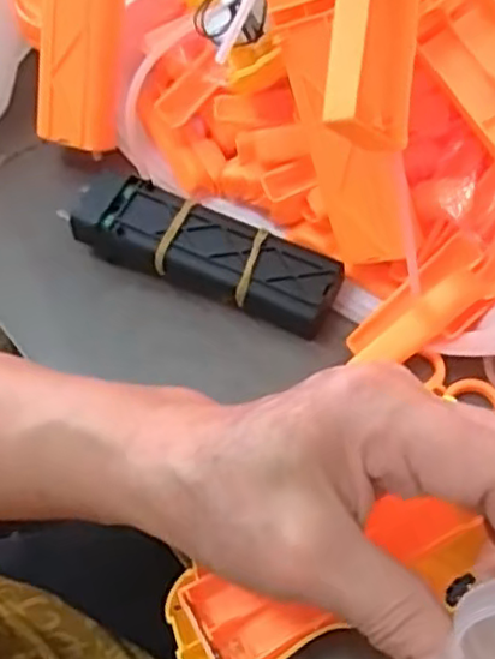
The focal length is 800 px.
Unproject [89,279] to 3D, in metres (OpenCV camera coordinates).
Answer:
(-0.066, -0.021, 0.345)

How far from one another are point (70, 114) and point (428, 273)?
17.1 centimetres

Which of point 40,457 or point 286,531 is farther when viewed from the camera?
point 40,457

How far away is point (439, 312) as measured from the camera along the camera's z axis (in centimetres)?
29.2

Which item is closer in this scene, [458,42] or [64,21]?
[458,42]

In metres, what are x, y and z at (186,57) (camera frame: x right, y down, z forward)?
(-0.025, -0.116, 0.348)

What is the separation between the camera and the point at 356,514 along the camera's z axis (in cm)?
19.5

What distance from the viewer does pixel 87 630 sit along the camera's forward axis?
352 millimetres

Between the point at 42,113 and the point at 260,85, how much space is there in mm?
96

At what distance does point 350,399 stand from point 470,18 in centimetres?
17.5

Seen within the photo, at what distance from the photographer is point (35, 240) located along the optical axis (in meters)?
0.35

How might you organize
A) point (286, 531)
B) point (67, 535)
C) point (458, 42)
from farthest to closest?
point (67, 535) > point (458, 42) > point (286, 531)

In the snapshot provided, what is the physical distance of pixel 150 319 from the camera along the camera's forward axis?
33.5cm

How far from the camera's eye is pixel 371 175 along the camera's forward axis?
285mm

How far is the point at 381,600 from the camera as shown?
0.621ft

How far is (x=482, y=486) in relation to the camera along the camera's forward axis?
0.17 m

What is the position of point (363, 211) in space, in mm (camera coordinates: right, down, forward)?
(44, -44, 297)

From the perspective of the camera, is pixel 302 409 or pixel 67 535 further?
pixel 67 535

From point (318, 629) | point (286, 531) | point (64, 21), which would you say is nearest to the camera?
point (286, 531)

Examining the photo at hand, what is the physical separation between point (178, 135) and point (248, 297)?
0.282ft

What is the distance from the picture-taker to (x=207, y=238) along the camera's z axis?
32.4 centimetres

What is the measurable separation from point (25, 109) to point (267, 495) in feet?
0.85

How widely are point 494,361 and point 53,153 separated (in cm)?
21.8
